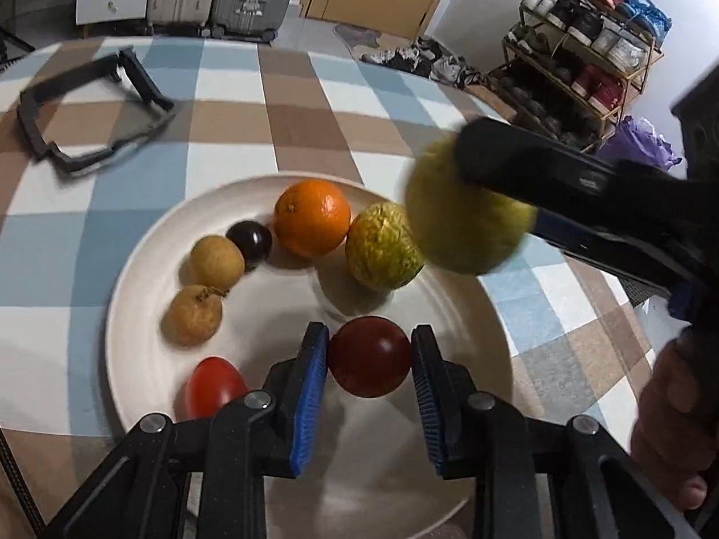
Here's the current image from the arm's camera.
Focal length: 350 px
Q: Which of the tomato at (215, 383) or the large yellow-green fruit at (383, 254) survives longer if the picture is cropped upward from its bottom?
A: The large yellow-green fruit.
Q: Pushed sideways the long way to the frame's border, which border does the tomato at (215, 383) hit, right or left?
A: Right.
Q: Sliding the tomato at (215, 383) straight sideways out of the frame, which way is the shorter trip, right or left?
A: Left.
